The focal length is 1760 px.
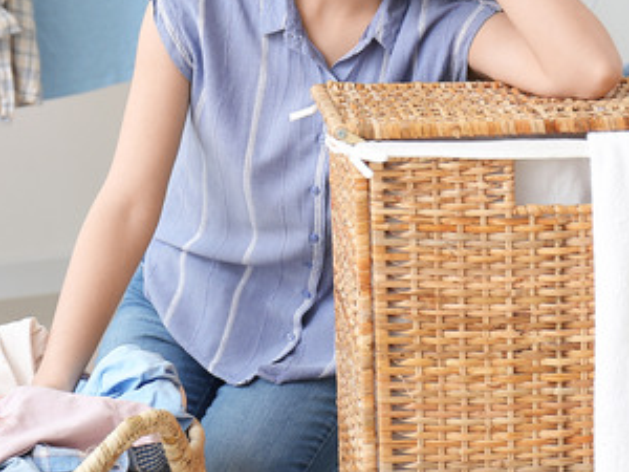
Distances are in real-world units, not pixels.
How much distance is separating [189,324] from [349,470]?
0.38 m

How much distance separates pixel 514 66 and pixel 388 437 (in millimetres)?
441

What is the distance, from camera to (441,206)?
1.49m

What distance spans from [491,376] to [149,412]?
303 mm

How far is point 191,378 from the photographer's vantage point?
203 centimetres

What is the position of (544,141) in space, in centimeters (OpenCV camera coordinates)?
(19, -8, 148)

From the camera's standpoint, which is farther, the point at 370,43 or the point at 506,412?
the point at 370,43

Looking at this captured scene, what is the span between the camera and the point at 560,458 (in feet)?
5.02

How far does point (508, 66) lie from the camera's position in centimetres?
178

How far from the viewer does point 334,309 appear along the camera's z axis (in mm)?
1895

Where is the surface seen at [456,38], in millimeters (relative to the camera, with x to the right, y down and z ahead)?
(152, -212, 1881)

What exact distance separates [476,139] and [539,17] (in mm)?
292

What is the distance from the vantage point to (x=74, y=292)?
6.04 ft

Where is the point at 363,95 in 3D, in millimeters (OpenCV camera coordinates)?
(47, -135, 1691)

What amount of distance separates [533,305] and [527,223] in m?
0.07

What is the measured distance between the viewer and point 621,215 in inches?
57.4

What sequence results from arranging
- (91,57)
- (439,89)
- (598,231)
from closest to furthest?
(598,231), (439,89), (91,57)

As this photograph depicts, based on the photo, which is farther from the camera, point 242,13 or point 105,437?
point 242,13

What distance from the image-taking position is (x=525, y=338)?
151 centimetres

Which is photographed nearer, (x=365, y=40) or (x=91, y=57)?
(x=365, y=40)

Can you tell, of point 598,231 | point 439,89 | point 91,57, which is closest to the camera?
point 598,231

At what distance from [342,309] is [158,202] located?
0.88ft

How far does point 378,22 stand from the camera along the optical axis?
1.88m
